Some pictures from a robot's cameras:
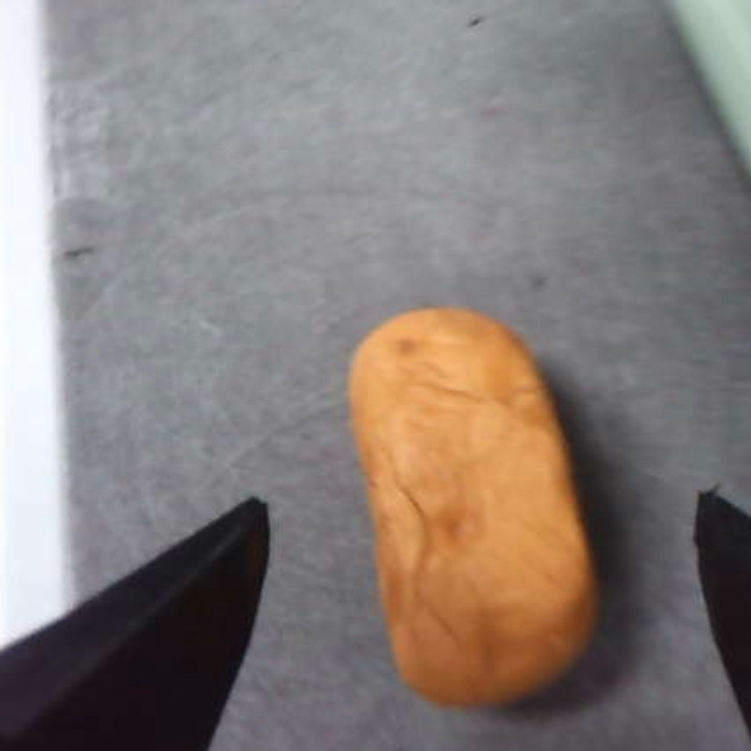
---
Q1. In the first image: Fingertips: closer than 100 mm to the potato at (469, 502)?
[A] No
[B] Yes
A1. B

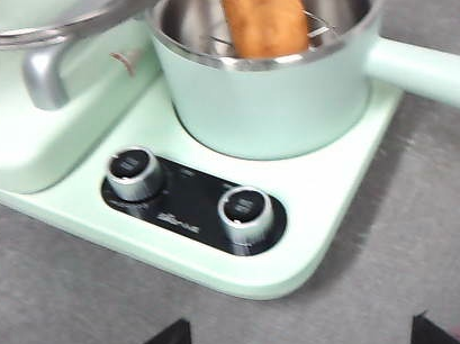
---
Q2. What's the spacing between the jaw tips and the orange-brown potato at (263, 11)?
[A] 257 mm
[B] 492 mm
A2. A

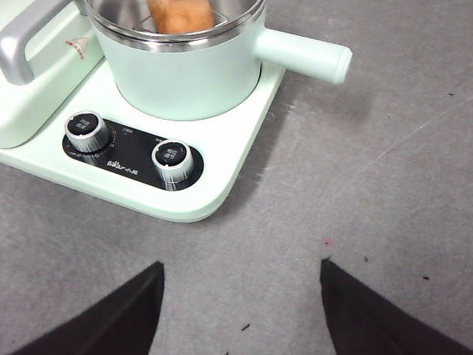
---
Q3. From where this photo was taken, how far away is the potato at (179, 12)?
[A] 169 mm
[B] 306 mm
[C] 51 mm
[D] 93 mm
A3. B

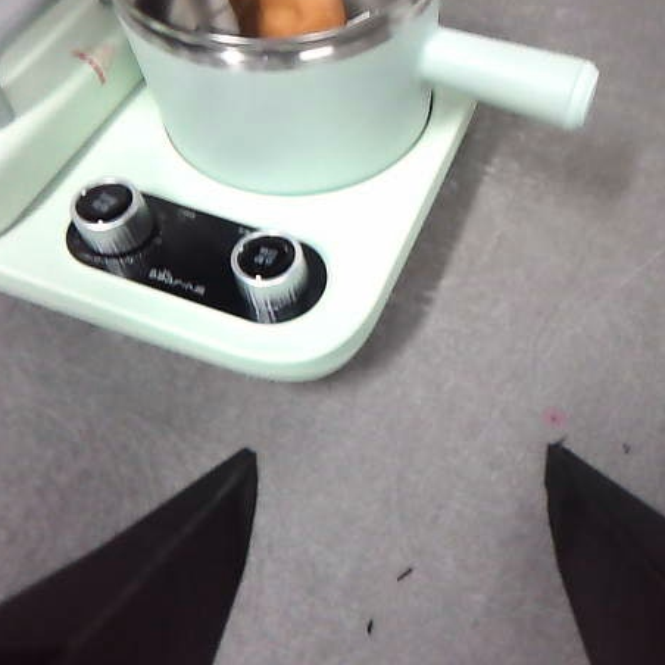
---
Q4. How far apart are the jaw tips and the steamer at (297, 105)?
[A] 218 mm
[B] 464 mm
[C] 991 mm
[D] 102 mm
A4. A

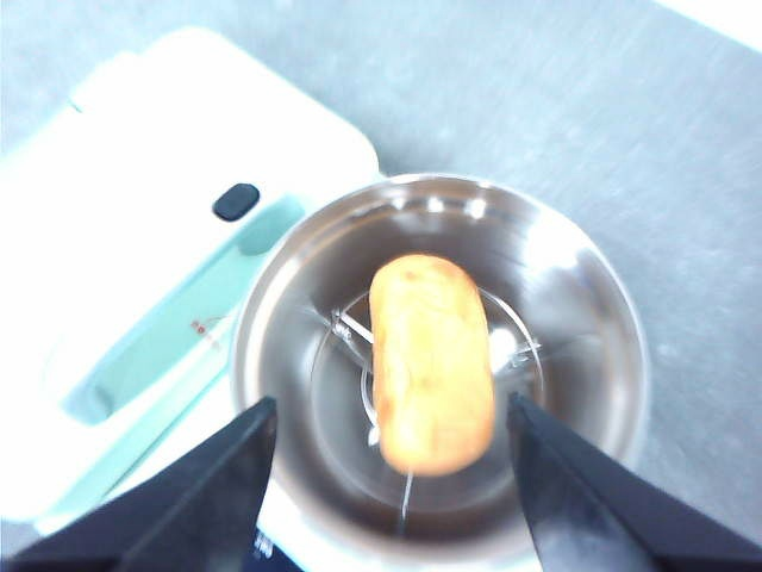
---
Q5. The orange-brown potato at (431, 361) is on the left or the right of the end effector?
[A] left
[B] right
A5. B

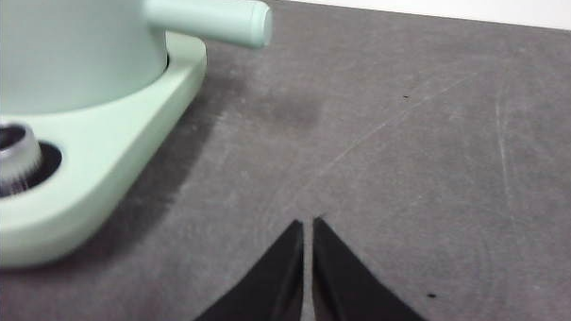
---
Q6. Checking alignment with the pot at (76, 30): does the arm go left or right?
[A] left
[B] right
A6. A

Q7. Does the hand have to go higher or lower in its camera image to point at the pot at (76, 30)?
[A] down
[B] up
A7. B

